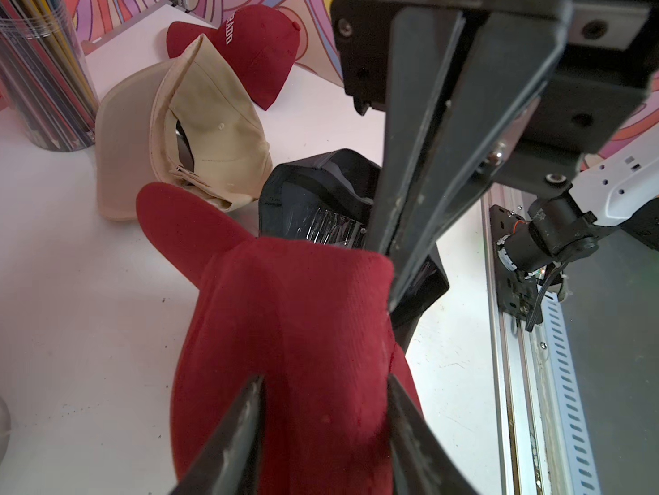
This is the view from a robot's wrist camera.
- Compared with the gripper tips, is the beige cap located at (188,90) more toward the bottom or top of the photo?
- Top
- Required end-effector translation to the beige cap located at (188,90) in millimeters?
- Left: 159 mm; up: 56 mm; forward: 332 mm
